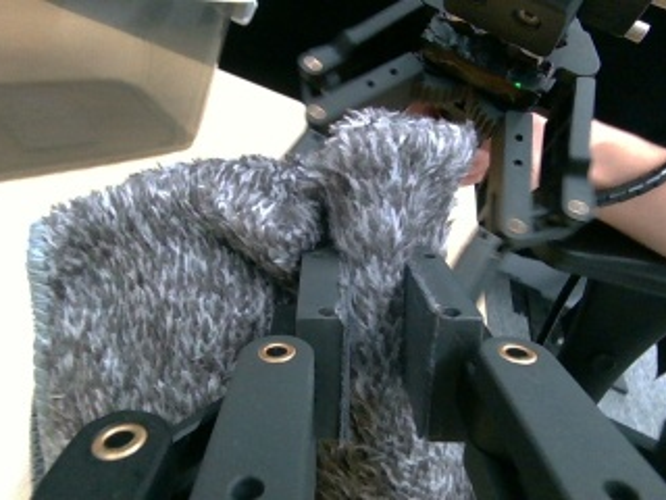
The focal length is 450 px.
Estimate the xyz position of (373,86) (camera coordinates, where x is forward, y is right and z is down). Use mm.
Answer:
(170, 15, -61)

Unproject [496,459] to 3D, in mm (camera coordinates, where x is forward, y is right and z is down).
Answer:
(67, 24, 31)

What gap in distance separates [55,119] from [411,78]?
0.716 ft

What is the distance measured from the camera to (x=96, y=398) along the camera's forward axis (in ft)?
0.333

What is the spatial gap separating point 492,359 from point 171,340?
0.231 ft

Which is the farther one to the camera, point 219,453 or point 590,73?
point 590,73

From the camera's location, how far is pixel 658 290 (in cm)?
36.1

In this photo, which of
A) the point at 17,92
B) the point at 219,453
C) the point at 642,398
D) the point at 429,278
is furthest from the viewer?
the point at 642,398

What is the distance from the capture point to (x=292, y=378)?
6.4 centimetres

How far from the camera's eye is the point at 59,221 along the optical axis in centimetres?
10.8

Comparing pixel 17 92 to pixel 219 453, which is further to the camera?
pixel 17 92

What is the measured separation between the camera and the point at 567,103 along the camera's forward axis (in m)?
0.161

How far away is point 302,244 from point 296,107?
409 mm

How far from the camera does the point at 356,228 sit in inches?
3.81

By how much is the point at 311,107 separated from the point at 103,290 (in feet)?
0.335

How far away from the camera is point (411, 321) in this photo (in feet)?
0.302

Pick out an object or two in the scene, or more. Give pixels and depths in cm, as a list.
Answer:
- grey fuzzy cloth [202, 259]: 10.7 cm

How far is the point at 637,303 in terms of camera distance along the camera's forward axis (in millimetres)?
402
